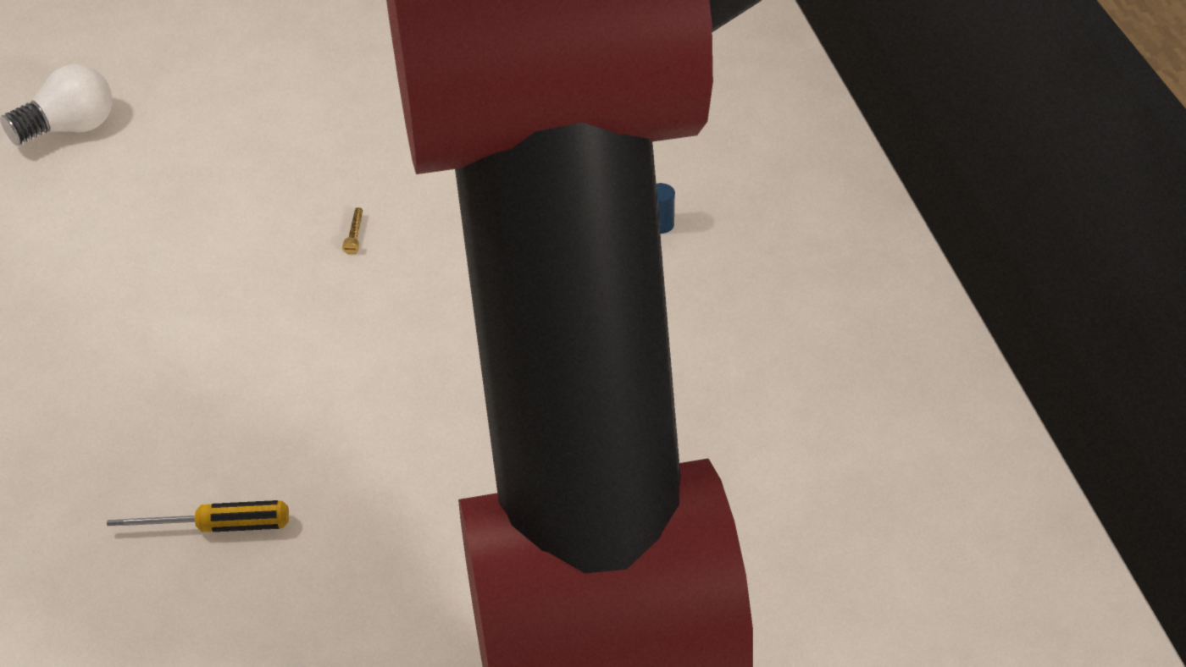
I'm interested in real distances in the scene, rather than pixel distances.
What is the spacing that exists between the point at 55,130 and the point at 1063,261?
0.745 m

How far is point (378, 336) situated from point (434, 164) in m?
0.489

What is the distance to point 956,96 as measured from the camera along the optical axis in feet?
4.237

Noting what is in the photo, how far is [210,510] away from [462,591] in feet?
0.517

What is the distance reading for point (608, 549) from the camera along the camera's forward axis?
25.59 inches

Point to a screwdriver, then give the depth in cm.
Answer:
[224,516], 94.8 cm

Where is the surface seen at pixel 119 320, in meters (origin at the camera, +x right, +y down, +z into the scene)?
(-0.318, -0.009, 1.088)

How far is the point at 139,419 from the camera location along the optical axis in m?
1.025

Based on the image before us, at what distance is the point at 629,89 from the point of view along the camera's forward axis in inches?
22.66

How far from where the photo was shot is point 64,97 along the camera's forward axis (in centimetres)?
119.6

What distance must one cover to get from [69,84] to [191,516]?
0.408m

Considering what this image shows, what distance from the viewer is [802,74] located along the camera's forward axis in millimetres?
1268

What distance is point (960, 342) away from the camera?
41.71 inches

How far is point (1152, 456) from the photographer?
3.535 feet

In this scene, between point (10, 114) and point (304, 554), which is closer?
point (304, 554)

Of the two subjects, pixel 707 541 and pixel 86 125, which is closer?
pixel 707 541

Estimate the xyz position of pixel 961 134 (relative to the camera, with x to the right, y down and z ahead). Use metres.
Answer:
(0.294, -0.159, 1.293)
